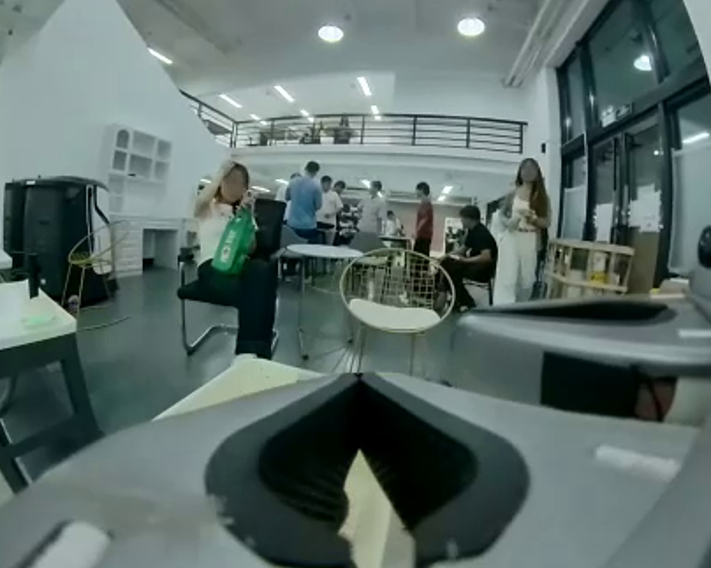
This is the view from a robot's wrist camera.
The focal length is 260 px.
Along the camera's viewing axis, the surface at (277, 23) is three hundred ninety-three centimetres out.
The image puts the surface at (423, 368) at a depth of one hundred sixty-five centimetres.
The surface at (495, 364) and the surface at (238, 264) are one hundred thirty-two centimetres apart.
